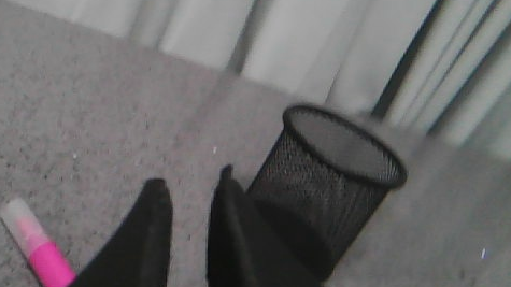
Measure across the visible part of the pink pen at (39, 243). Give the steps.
Physical size ≈ 1.5 cm
Endpoints: (24, 254), (48, 238)
Size in pixels = √((48 - 24)² + (254 - 238)²) = 29 px
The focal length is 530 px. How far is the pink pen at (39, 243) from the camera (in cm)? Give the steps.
Distance from the camera = focal length · physical size / size in pixels = 530 · 1.5 / 29 = 27.4 cm
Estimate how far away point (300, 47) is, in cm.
65.7
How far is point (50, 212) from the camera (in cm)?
32.4
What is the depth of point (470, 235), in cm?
54.4
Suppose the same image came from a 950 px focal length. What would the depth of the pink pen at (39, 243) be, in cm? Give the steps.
Distance from the camera = focal length · physical size / size in pixels = 950 · 1.5 / 29 = 49.1 cm
